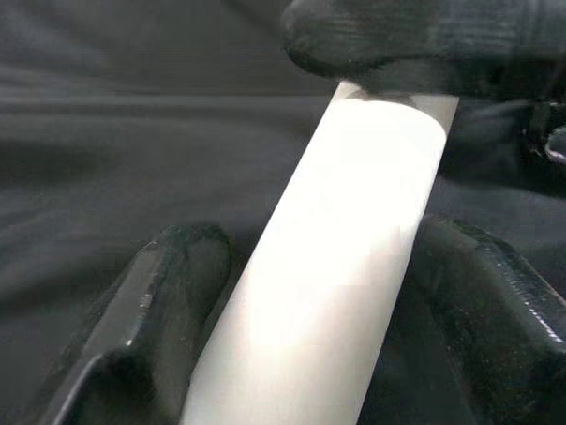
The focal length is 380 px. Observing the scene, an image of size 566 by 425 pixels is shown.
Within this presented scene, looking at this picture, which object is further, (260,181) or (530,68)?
(260,181)

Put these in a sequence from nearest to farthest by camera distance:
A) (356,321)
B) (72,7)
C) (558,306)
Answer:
(558,306) → (356,321) → (72,7)

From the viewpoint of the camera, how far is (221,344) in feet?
0.261

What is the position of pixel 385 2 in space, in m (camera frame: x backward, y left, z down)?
(-0.083, -0.023, -0.046)

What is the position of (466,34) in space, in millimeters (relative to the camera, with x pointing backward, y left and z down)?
(-78, -38, -37)

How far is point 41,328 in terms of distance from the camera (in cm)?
10.6

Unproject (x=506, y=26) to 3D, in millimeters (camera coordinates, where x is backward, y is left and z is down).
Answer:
(-78, -46, -38)

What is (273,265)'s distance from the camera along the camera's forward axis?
8.6cm

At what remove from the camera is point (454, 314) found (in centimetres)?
7.7

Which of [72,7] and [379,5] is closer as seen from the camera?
[379,5]

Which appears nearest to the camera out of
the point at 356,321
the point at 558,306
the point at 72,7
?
the point at 558,306

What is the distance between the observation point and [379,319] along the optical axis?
84mm

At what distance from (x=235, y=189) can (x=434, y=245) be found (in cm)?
6.4

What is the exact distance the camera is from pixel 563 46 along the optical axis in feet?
0.251

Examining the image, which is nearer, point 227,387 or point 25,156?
point 227,387

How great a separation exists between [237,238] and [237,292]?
0.030m

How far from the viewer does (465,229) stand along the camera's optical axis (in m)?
0.082

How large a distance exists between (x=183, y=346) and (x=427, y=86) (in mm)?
81

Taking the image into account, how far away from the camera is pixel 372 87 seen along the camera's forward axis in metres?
0.101

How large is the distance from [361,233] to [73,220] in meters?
0.092

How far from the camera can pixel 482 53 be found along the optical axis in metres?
0.078

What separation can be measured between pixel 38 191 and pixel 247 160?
0.072 meters
